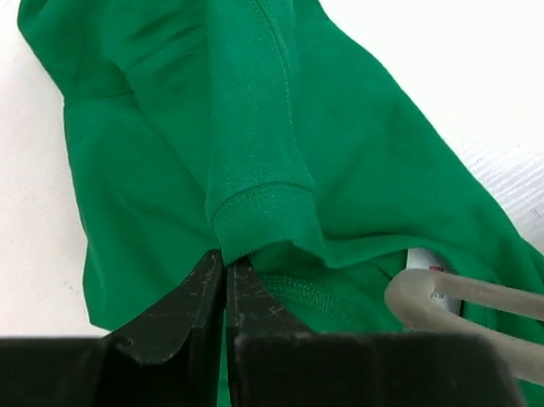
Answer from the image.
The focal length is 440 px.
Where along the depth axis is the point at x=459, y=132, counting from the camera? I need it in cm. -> About 25 cm
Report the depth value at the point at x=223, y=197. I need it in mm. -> About 144 mm
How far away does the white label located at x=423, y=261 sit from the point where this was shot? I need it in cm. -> About 21 cm
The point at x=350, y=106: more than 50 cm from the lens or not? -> No
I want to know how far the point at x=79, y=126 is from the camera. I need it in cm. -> About 23 cm
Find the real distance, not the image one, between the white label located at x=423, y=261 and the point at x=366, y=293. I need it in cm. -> About 3 cm
